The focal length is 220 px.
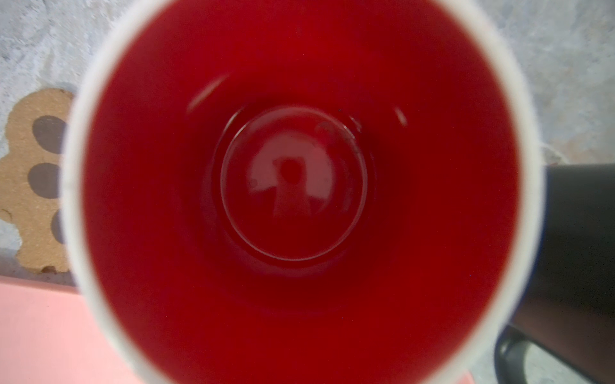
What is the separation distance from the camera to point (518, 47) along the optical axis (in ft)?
0.438

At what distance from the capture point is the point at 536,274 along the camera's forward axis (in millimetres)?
79

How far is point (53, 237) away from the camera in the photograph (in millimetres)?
141

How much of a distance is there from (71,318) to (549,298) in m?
0.255

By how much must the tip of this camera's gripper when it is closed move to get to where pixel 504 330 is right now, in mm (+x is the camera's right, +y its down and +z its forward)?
(113, 19, 21)

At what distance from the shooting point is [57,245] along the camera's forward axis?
0.465 ft

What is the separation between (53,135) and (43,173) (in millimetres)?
24

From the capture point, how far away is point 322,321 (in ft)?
0.224

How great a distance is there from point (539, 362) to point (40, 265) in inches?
13.47

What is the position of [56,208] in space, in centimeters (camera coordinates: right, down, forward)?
(-15.4, 1.0, 14.0)

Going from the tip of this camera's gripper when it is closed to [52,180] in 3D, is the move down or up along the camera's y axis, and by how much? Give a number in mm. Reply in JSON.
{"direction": "up", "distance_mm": 58}

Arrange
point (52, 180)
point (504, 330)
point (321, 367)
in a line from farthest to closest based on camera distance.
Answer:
point (52, 180), point (504, 330), point (321, 367)

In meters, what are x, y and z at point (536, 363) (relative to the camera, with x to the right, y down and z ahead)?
(0.166, 0.109, 0.148)

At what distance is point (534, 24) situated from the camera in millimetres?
132

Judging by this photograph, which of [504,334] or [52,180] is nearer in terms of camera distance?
[504,334]

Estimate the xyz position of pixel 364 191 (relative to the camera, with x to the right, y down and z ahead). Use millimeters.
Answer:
(39, 0, 117)

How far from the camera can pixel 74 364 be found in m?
0.149

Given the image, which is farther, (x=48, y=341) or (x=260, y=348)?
(x=48, y=341)

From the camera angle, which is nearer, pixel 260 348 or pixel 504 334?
pixel 260 348

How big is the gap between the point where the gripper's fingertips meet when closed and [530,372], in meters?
0.183

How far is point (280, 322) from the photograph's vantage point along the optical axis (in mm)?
70

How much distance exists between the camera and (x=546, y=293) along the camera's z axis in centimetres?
7.6

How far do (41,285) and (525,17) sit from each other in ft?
1.139

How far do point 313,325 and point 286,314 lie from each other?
11mm

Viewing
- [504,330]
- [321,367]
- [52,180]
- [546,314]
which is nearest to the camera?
[321,367]

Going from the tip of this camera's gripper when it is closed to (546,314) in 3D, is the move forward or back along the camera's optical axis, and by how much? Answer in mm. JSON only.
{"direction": "back", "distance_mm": 18}
